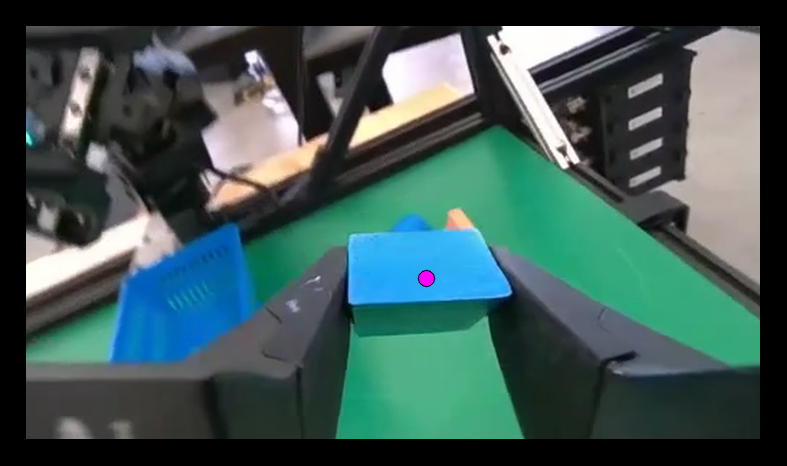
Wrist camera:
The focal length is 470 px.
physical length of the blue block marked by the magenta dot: 3.1 centimeters
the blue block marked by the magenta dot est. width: 2.1 centimeters
